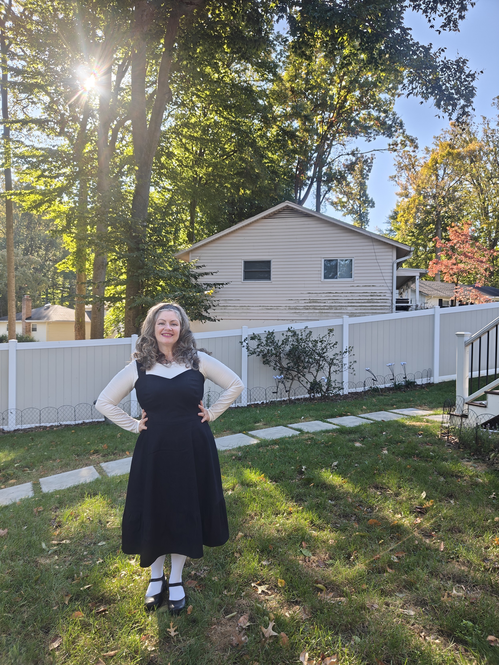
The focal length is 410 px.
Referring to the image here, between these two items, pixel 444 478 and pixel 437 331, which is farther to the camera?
pixel 437 331

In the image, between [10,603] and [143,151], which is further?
[143,151]

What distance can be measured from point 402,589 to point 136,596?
5.48 feet

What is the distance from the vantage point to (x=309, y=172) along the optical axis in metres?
24.0

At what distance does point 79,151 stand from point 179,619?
16584 millimetres

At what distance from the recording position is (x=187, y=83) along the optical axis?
1394 cm

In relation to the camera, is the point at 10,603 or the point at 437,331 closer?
the point at 10,603

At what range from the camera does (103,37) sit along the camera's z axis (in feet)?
42.8

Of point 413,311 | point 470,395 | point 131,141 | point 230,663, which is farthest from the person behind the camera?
point 131,141

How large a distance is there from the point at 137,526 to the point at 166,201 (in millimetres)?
17678

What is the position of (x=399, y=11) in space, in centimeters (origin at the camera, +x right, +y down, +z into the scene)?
(329, -706, 895)

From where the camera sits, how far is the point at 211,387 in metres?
8.67

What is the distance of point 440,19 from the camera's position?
350 inches

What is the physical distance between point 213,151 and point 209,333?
11946 mm

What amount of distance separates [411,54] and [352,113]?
560 inches

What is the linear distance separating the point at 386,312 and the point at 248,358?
702 centimetres

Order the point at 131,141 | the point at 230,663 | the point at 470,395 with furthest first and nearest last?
the point at 131,141 > the point at 470,395 > the point at 230,663

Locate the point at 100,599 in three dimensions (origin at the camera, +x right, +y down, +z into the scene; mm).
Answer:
(-941, 1690, 2572)

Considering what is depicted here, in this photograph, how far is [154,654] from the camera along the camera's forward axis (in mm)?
2127

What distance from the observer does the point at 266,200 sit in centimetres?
1995

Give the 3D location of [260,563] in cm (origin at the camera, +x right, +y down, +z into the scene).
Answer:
(8, 163, 287)

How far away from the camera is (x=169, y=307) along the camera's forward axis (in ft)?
9.01

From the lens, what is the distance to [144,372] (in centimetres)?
262
